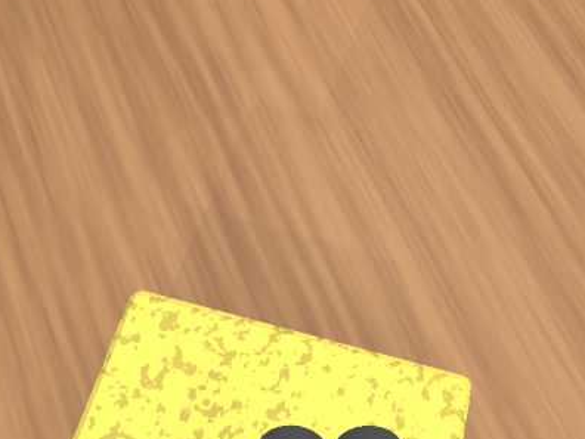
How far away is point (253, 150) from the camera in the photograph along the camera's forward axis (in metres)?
0.254

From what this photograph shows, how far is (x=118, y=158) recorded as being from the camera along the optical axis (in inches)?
9.89

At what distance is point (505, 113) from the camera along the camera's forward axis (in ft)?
0.868

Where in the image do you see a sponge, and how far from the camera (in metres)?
(209, 420), 0.175 metres

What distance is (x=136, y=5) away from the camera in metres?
0.280

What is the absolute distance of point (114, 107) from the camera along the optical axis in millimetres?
260

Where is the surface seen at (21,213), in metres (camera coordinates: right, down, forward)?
(-0.100, -0.002, 0.241)

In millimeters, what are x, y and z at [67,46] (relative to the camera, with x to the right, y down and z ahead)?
(-93, -72, 271)

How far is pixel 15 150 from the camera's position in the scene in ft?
0.825

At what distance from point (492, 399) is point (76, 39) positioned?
0.223m

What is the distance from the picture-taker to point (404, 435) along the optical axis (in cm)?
17.3

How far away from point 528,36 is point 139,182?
18.7 centimetres

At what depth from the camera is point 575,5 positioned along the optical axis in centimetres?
29.0
